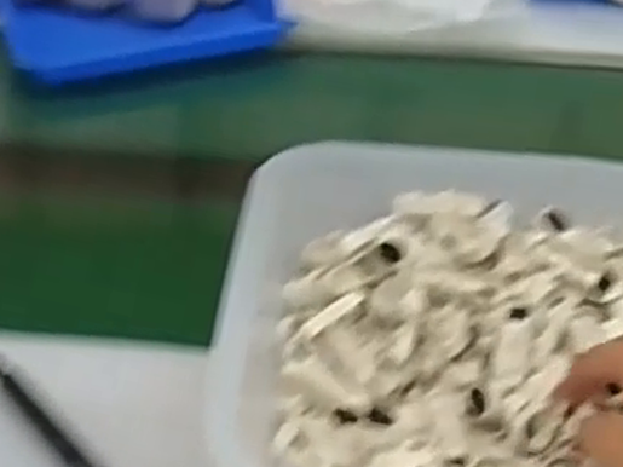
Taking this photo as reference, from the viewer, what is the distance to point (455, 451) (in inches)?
18.26

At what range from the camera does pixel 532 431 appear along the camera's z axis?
477 mm

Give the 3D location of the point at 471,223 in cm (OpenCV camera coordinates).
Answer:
(8.8, -0.5, 55.0)

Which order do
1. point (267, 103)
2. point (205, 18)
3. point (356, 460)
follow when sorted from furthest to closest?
1. point (267, 103)
2. point (205, 18)
3. point (356, 460)

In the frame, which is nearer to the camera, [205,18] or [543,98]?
[205,18]

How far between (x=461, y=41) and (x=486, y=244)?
0.376 metres

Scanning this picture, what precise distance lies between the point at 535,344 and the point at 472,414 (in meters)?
0.048

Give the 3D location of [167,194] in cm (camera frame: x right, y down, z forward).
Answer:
(-18.0, -4.8, 118.6)

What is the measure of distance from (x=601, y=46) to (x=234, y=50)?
1.024 feet

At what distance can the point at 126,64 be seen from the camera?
830 mm

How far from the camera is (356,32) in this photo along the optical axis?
0.857m

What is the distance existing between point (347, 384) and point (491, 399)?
0.071m

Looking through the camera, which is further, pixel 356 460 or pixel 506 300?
pixel 506 300

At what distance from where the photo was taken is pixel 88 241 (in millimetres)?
1131

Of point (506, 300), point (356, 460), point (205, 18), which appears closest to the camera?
point (356, 460)

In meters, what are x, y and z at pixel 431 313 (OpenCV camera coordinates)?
(0.062, 0.043, 0.515)

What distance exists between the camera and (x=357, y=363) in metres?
0.495

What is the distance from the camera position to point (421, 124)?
124.3cm

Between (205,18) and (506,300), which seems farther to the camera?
(205,18)

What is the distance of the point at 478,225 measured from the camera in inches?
21.63

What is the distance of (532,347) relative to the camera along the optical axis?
1.617 ft

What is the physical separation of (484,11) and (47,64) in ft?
1.217

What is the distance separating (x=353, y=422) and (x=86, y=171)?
2.371ft
